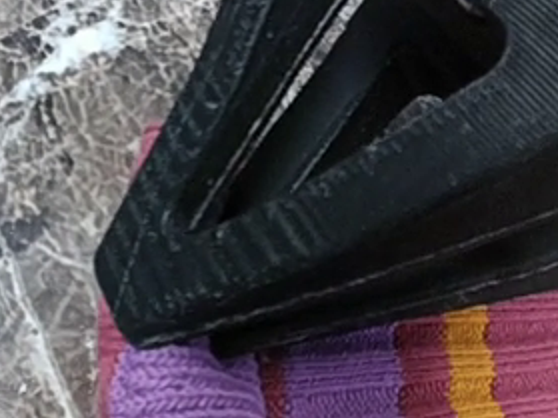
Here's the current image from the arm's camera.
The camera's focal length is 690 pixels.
Input: What is the distance between the camera and pixel (x=125, y=77) (cm)? A rough figure will do. Spell it out.
Output: Thirteen centimetres.
Input: If I'm looking through this camera, how far away is pixel (x=481, y=295) (cm)? A rough figure will do. Spell it out.
Output: Nine centimetres.
Input: Say the depth of pixel (x=379, y=383). Report lengths in cm. A rough figure will do. Spell it out.
Output: Twelve centimetres.
Input: Does pixel (x=45, y=51) fall at a range of less than 6 centimetres from the camera? True or false?
Output: False.
Input: Can you tell how far pixel (x=53, y=243) is from the camera (cm)? A rough figure will do. Spell it out.
Output: Eleven centimetres.
